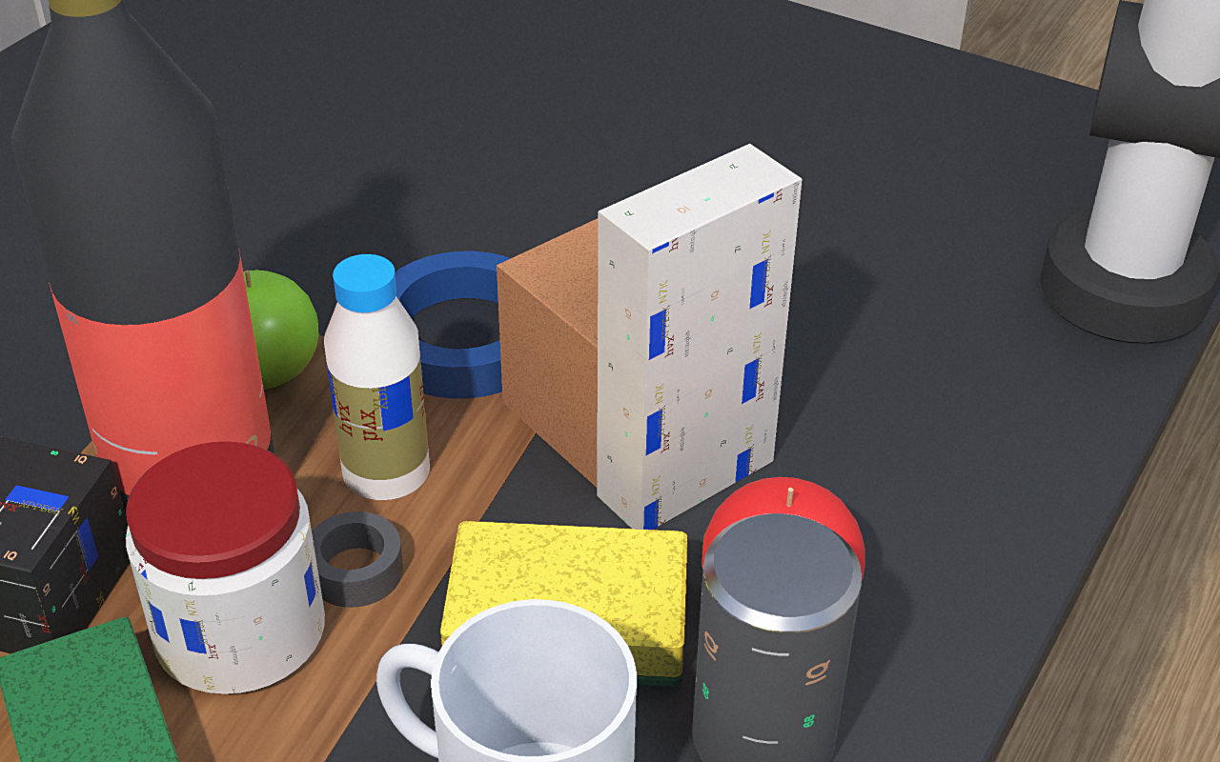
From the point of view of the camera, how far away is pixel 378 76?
1210mm

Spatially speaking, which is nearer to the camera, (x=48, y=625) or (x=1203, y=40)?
(x=48, y=625)

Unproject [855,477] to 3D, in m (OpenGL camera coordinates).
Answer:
(0.133, -0.053, -0.907)

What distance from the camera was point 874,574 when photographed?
0.85 metres

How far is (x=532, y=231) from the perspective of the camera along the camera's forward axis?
1.07 metres

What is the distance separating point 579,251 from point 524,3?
46.3 cm

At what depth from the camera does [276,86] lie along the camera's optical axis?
120.0cm

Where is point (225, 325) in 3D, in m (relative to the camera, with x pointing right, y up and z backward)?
(-0.181, 0.026, -0.785)

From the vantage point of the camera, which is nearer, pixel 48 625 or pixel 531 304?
pixel 48 625

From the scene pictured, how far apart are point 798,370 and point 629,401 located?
0.18 m

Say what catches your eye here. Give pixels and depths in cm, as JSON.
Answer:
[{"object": "sponge", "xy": [581, 576], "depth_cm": 81.0}, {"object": "can", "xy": [774, 640], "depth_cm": 67.9}]

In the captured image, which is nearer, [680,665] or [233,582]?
[233,582]

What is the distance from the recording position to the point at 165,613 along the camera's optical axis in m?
0.76

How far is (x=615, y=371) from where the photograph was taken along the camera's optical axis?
820mm

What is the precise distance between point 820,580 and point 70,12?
1.266ft

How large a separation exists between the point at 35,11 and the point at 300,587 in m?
1.31

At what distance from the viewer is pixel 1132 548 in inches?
74.36

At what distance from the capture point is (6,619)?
2.595 ft
